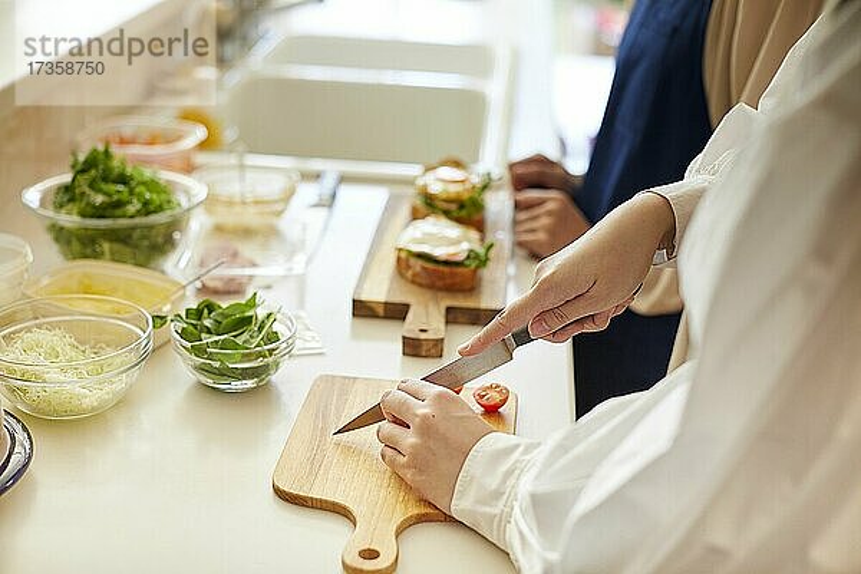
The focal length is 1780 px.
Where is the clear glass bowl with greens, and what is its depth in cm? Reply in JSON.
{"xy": [118, 230], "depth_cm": 195.2}
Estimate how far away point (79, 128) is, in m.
2.36
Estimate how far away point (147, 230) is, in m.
1.97
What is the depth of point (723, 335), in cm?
128.0
